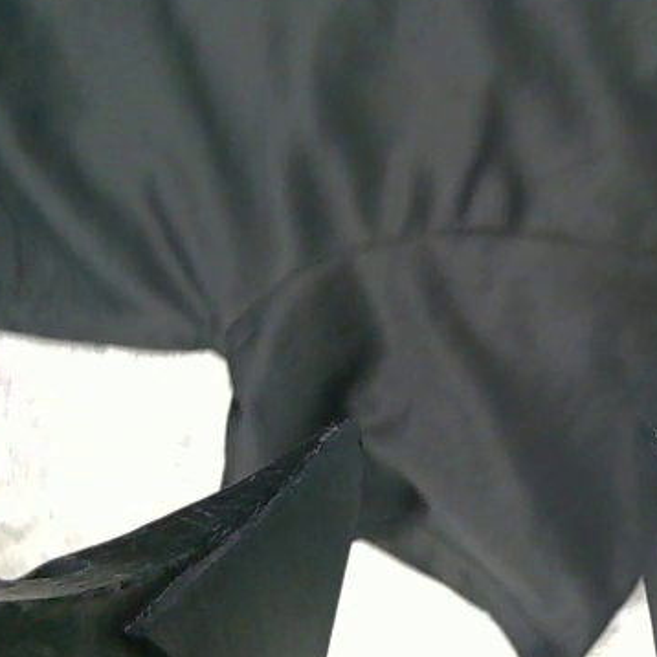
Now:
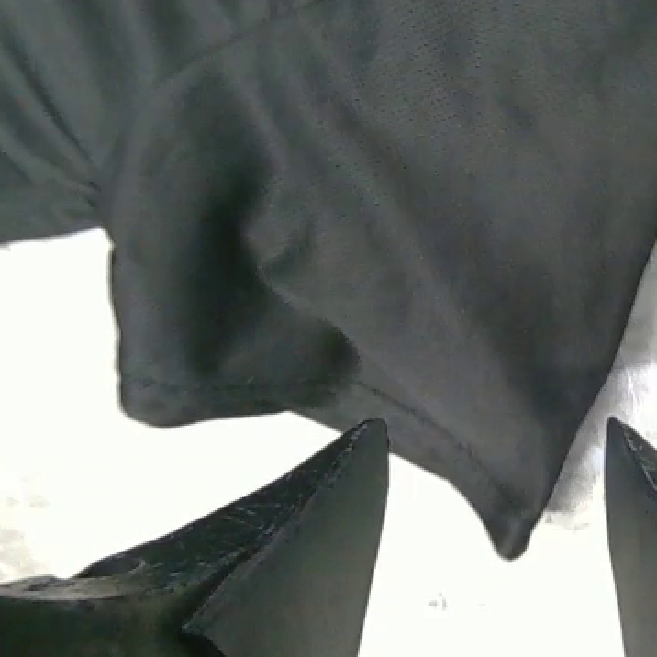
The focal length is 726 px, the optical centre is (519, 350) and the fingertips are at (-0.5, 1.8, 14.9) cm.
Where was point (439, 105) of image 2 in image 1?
[540, 344]
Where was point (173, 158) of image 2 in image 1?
[302, 335]
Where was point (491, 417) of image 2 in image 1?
[543, 582]
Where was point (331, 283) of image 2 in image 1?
[419, 452]
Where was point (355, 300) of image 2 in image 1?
[438, 468]
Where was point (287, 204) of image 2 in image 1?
[392, 383]
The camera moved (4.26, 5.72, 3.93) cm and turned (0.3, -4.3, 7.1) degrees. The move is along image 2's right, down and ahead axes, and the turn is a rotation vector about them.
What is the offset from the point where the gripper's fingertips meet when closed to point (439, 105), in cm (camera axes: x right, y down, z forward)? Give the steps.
In image 1: (540, 344)
Lens distortion: small
With the camera's turn undone = (540, 344) rotated by (-0.3, 4.3, -7.1) degrees = (594, 342)
Parallax in y = 342 - 105 = 237 px
Pixels from centre = 342 - 350 = -8 px
Depth = (focal length * move down - pixels from centre * move ahead) / parallax = (726 * 5.72 - (-8) * 3.93) / 237 = (4152.72 - (-31.44)) / 237 = 4184.16 / 237 = 17.7 cm
Right of the camera = (x - centre x) * depth / focal length = (439 - 519) * 17.7 / 726 = -2.0 cm
Down from the camera = (y - centre y) * depth / focal length = (105 - 350) * 17.7 / 726 = -6.0 cm
From the fingertips = (right, down, depth) - fingertips = (-2.0, -6.0, 17.7) - (-0.5, 1.8, 14.9) = (-1.5, -7.8, 2.8) cm
Between the fingers? no
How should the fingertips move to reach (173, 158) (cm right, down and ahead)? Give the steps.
In image 1: (302, 335)
Lens distortion: small
With the camera's turn undone = (302, 335) rotated by (-0.3, 4.3, -7.1) degrees = (360, 362)
Parallax in y = 362 - 158 = 204 px
Pixels from centre = 362 - 350 = 12 px
Depth = (focal length * move down - pixels from centre * move ahead) / parallax = (726 * 5.72 - 12 * 3.93) / 204 = (4152.72 - 47.16) / 204 = 4105.56 / 204 = 20.1 cm
Right of the camera = (x - centre x) * depth / focal length = (173 - 519) * 20.1 / 726 = -9.6 cm
Down from the camera = (y - centre y) * depth / focal length = (158 - 350) * 20.1 / 726 = -5.3 cm
From the fingertips = (right, down, depth) - fingertips = (-9.6, -5.3, 20.1) - (-0.5, 1.8, 14.9) = (-9.1, -7.1, 5.2) cm
Between the fingers? no
